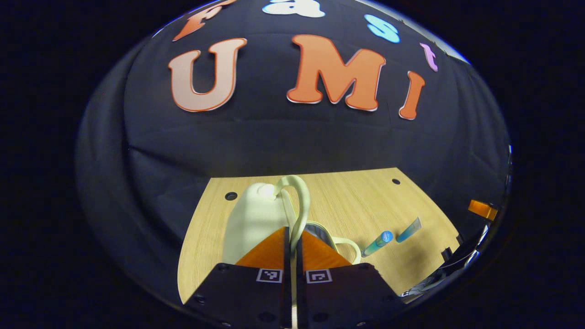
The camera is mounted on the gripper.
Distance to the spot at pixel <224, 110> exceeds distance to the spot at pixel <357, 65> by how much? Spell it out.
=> eleven centimetres
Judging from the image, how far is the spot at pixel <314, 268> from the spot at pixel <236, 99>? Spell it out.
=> fifty-four centimetres
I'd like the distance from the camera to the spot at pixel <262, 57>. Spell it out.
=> thirty-four centimetres
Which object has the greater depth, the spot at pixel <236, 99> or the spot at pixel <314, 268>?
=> the spot at pixel <236, 99>
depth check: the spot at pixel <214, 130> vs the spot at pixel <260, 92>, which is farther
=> the spot at pixel <214, 130>
